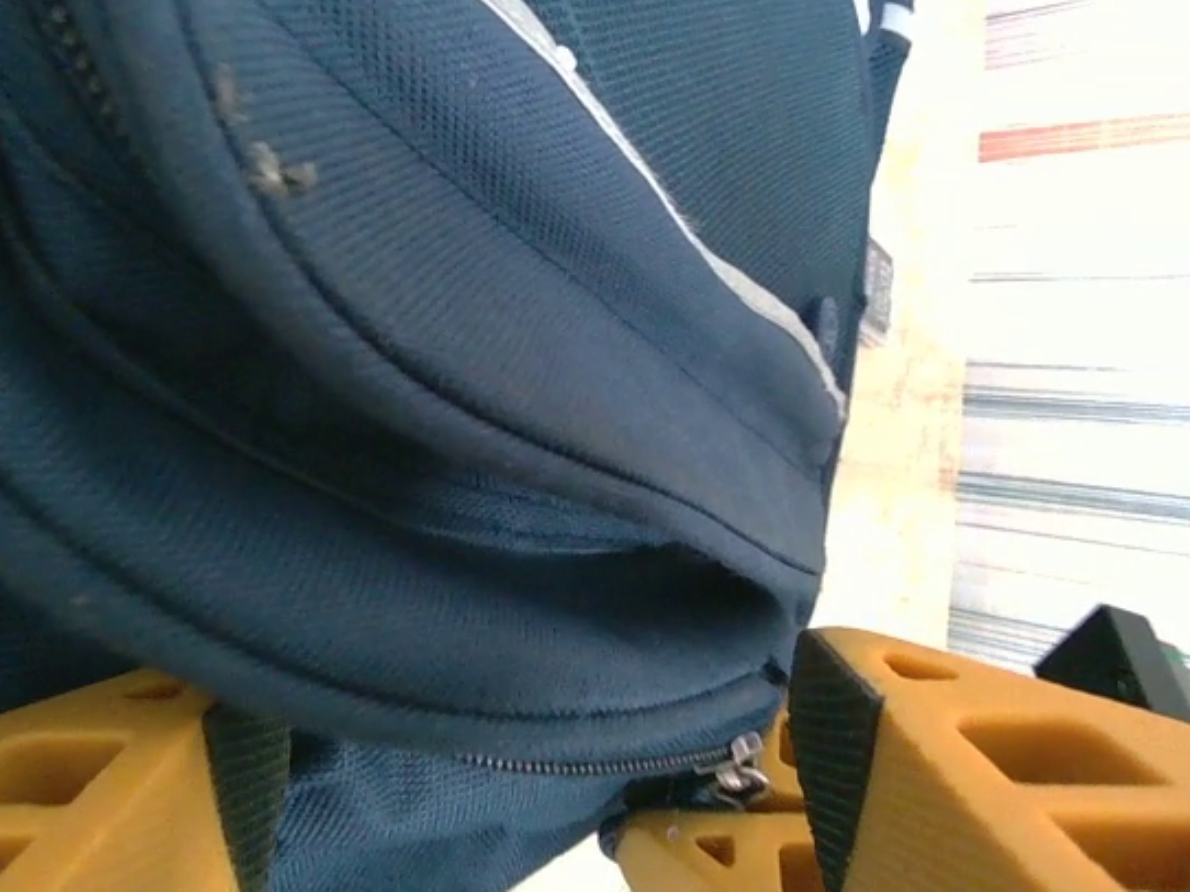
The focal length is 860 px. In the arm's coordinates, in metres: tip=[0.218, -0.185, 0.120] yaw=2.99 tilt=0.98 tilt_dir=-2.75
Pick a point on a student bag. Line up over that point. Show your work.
Student bag: pixel (446, 277)
Spot straight below the gripper: (532, 671)
Gap right in the picture ~ -0.019 m
Gap up in the picture ~ 0.042 m
Picture right, in the arm's axes = (cos(yaw), sin(yaw)) = (cos(2.99), sin(2.99)) = (-0.989, 0.151)
Picture up, in the arm's axes = (-sin(yaw), cos(yaw)) = (-0.151, -0.989)
Move = gap right * picture right + gap up * picture up = -0.019 * (-0.989, 0.151) + 0.042 * (-0.151, -0.989) = (0.012, -0.044) m
Target = tip + move = (0.218, -0.185) + (0.012, -0.044) = (0.230, -0.229) m
Length of the move = sqrt(0.012**2 + (-0.044)**2) = 0.046 m
Lined up to begin with (within 0.02 m)? 0.046 >= 0.02, so no
